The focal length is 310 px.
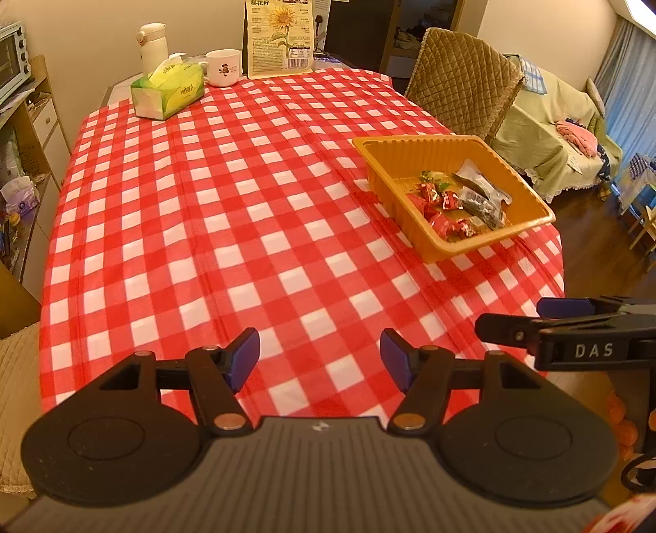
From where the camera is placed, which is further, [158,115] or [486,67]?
[486,67]

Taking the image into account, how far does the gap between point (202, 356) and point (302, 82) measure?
0.762 m

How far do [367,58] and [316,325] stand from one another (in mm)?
1280

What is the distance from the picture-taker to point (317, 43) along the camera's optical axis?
1.055 meters

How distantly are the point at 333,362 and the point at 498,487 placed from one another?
246 millimetres

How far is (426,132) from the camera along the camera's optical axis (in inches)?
23.47

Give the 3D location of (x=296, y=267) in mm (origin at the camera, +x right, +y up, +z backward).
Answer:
(-26, -9, -335)

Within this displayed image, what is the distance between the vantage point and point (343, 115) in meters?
0.584

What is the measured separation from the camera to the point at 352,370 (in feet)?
0.889

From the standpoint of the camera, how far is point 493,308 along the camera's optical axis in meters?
0.333

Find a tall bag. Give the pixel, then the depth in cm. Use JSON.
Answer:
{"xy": [279, 38], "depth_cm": 64.5}

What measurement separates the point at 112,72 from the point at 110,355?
1.371 metres

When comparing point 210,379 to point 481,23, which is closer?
point 210,379

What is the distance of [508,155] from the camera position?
5.823ft

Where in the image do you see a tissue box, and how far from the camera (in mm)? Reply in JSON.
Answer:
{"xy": [167, 91], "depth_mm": 476}

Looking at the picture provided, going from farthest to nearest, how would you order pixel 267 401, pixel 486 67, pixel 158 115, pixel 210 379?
pixel 486 67 > pixel 158 115 > pixel 267 401 > pixel 210 379

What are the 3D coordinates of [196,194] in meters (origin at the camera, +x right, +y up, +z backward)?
(-0.168, 0.089, -0.388)

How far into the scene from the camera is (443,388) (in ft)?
0.236

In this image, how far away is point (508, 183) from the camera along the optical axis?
438mm

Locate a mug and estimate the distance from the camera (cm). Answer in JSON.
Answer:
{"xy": [223, 67], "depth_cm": 58.5}

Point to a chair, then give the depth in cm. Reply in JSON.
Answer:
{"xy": [461, 82], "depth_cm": 89.8}
